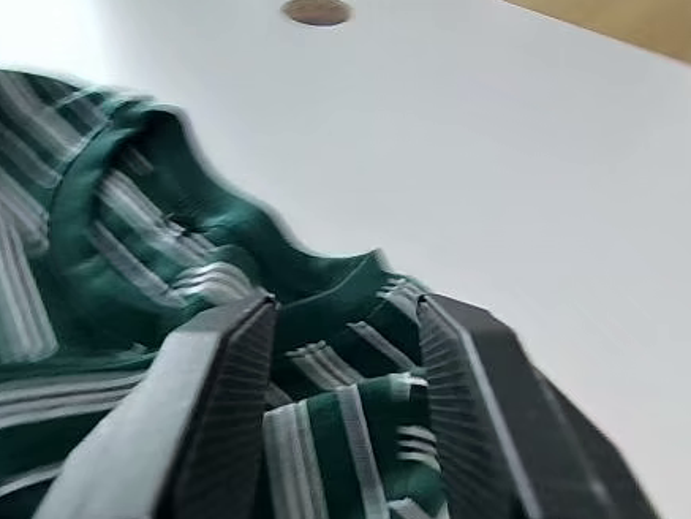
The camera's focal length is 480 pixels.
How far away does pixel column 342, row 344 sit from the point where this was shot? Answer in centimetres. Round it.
16cm, roughly.
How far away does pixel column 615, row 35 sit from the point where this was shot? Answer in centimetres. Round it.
37cm, roughly.
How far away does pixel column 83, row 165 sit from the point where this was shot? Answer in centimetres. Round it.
21cm, roughly.
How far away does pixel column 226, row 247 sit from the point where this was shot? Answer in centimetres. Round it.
18cm, roughly.
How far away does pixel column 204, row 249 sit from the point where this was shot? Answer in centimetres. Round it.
18cm, roughly.
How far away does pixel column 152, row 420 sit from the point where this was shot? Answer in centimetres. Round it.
6cm, roughly.
